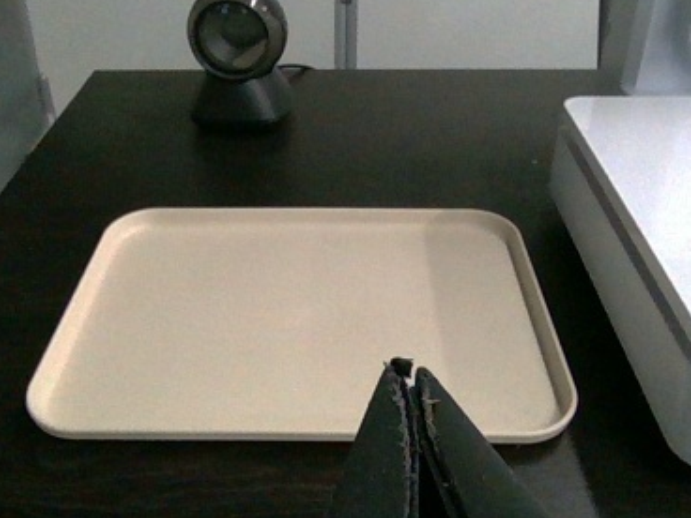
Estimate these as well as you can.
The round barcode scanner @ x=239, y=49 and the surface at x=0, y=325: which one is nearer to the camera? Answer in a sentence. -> Comparing how far the round barcode scanner @ x=239, y=49 and the surface at x=0, y=325 are from the camera, the nearer is the surface at x=0, y=325.
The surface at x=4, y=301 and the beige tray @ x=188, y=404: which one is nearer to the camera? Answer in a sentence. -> Comparing how far the surface at x=4, y=301 and the beige tray @ x=188, y=404 are from the camera, the nearer is the beige tray @ x=188, y=404.
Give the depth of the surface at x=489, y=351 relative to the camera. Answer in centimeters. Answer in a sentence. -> The surface at x=489, y=351 appears at a camera distance of 45.7 cm.
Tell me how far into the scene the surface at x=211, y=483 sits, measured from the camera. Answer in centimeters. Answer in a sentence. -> Relative to the camera, the surface at x=211, y=483 sits at a depth of 38.7 cm.
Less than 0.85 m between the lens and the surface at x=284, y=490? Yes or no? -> yes
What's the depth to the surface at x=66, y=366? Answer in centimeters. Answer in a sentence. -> Seen from the camera, the surface at x=66, y=366 lies at a depth of 44.5 cm.
